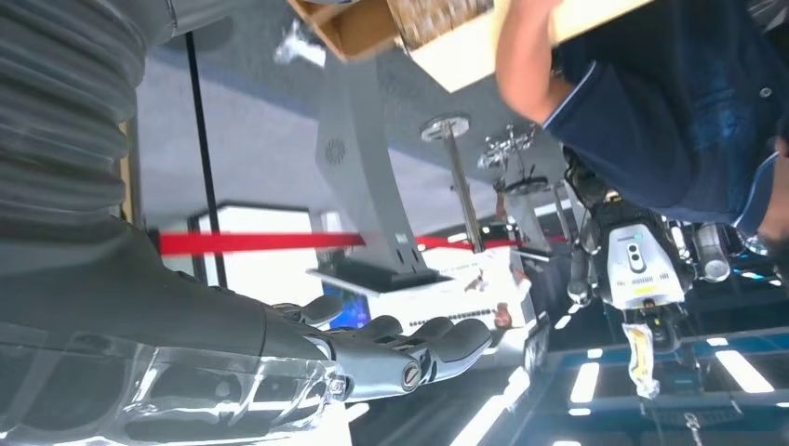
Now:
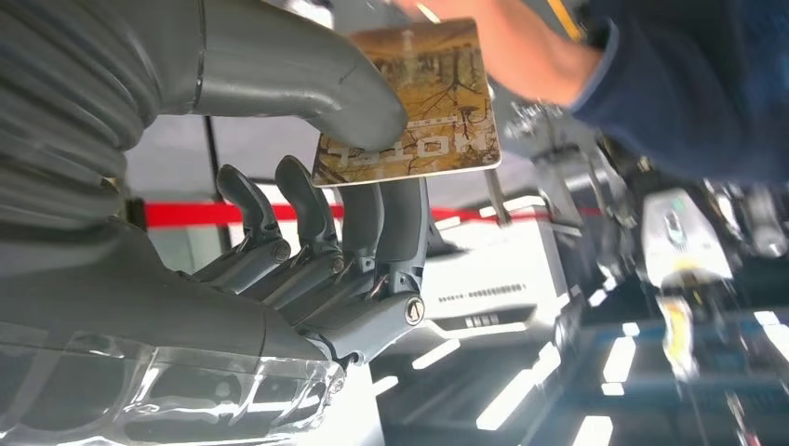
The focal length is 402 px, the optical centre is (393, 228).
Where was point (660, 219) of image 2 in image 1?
[623, 251]
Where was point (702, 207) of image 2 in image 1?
[660, 240]
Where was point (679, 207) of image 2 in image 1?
[640, 240]
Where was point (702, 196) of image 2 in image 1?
[659, 229]
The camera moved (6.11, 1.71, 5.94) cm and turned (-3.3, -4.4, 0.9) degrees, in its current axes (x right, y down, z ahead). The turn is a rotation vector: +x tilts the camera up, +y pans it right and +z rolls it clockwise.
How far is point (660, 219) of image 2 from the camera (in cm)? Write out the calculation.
Same point in image 1: (623, 251)
Lens distortion: small
Corrected for the turn = (623, 251) rotated by (3.3, 4.4, -0.9) degrees = (666, 224)
Disparity in x = 666 - 660 = 6 px, too small to triangulate
Depth: about 158.6 cm
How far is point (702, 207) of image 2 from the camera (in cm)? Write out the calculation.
Same point in image 1: (660, 240)
Lens distortion: small
Corrected for the turn = (660, 240) rotated by (3.3, 4.4, -0.9) degrees = (707, 212)
Disparity in x = 707 - 702 = 5 px, too small to triangulate
Depth: about 153.1 cm
